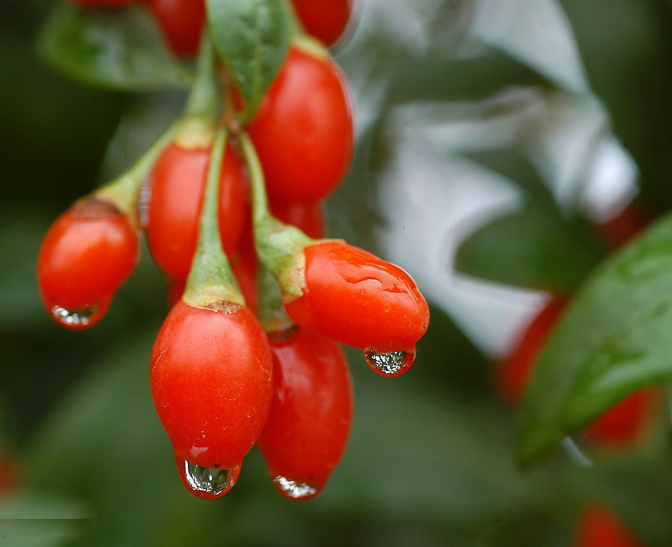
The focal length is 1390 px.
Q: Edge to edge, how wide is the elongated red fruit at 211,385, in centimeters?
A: 1.0 cm
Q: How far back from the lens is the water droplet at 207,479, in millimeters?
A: 121 mm
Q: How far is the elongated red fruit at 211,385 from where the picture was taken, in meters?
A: 0.117 m
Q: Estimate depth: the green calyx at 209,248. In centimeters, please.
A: 12.7 cm
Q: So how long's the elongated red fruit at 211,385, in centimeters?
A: 1.6 cm
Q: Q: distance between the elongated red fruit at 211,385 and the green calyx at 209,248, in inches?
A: 0.6 in
